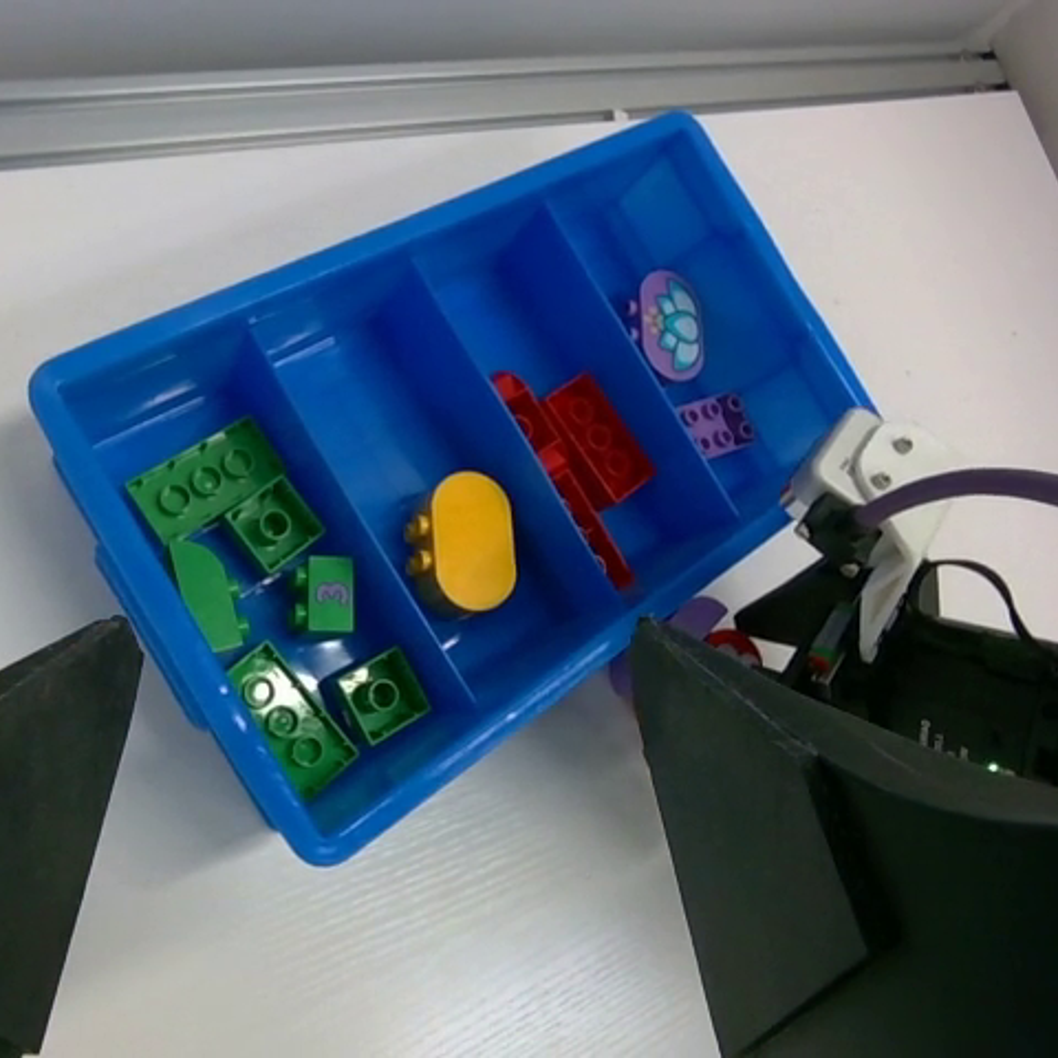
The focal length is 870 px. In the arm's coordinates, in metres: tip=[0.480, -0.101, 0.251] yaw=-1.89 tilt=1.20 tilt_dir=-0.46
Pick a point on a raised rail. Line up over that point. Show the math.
Raised rail: pixel (366, 100)
Where the gripper would land: (246, 718)
Error right in the image ≈ 0.062 m
Error up in the image ≈ 0.349 m
Image right, in the arm's axes = (cos(yaw), sin(yaw)) = (cos(-1.89), sin(-1.89)) = (-0.314, -0.949)
Image up, in the arm's axes = (-sin(yaw), cos(yaw)) = (0.949, -0.314)
Move = error right · image right + error up · image up = 0.062 · (-0.314, -0.949) + 0.349 · (0.949, -0.314) = (0.312, -0.168) m
Goal = tip + move = (0.480, -0.101) + (0.312, -0.168) = (0.792, -0.269) m
Distance to move = √(0.312² + (-0.168)²) = 0.354 m
Lined up already (within 0.02 m)? 0.354 ≥ 0.02, so no
